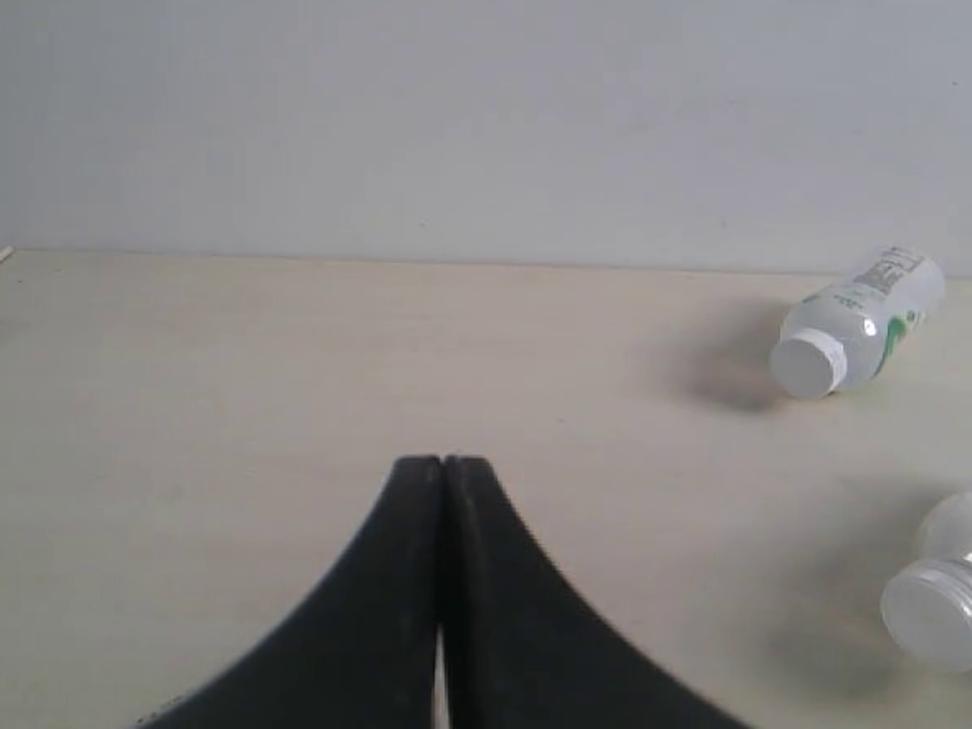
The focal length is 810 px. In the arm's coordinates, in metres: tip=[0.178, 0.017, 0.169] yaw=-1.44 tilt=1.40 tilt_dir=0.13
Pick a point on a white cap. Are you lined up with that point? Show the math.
White cap: at (928, 615)
Going straight down, the gripper lands: below the image
Offset right in the image ≈ 0.194 m
Offset up in the image ≈ 0.132 m
Image right, in the arm's axes = (cos(yaw), sin(yaw)) = (cos(-1.44), sin(-1.44)) = (0.130, -0.991)
Image up, in the arm's axes = (-sin(yaw), cos(yaw)) = (0.991, 0.130)
Move = offset right × image right + offset up × image up = 0.194 × (0.130, -0.991) + 0.132 × (0.991, 0.130) = (0.156, -0.175) m
Target = tip + move = (0.178, 0.017) + (0.156, -0.175) = (0.334, -0.158) m
Distance to move = √(0.156² + (-0.175)²) = 0.234 m
Lined up (within 0.02 m)? 0.234 ≥ 0.02, so no
